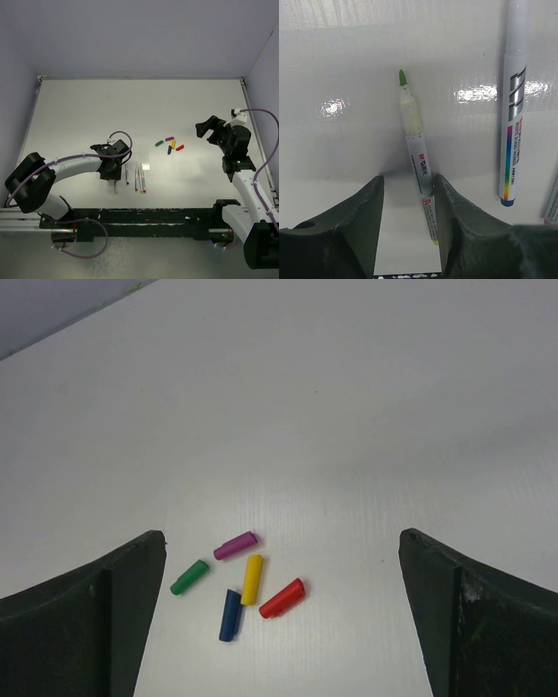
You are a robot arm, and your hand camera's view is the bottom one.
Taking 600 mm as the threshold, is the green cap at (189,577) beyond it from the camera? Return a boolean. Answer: false
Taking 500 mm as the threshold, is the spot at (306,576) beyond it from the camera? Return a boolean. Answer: false
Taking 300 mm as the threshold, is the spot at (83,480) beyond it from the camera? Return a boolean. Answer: true
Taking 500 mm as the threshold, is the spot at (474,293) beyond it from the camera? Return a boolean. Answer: false
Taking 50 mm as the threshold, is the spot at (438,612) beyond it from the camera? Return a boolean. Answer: true
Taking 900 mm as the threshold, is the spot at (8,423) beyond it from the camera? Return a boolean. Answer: false
